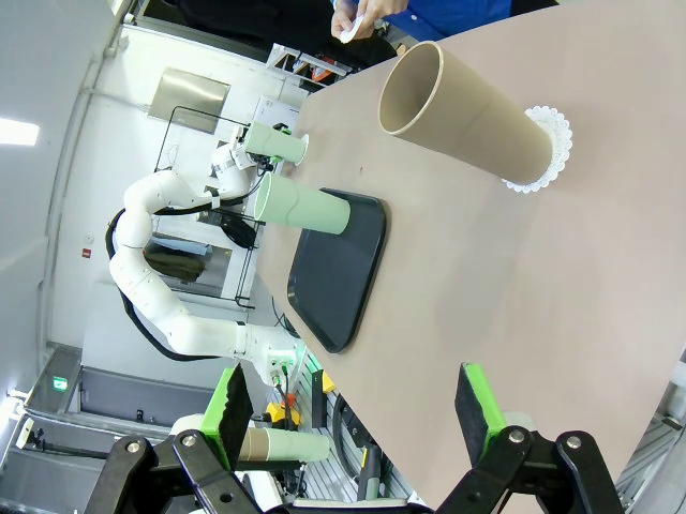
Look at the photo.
[request] From where this photo was taken, how far away is the surface at (671, 230)? In meters, please.
[reply] 0.216 metres.
[request] Compared to the surface at (488, 367), how much farther from the lens is the surface at (303, 243)? In meters, please.
[reply] 0.509 metres.
[request] Tell me the distance from the camera to the surface at (183, 397). In meters, please.
[reply] 4.647 metres.
[request] How distant is the surface at (671, 230) from the surface at (488, 367)? In meters, please.
[reply] 0.215 metres.
[request] What depth would a depth sensor at the camera report for the surface at (480, 212)? In meters, please.
[reply] 0.411 metres.
[request] Work out how far the surface at (303, 243) is from the surface at (183, 397). In meters, please.
[reply] 4.666 metres.
[request] Estimate depth: the surface at (299, 216). In meters, please.
[reply] 0.659 metres.
[request] Distance between the surface at (480, 212) and the surface at (299, 216) please
In meters, please.
[reply] 0.339 metres.
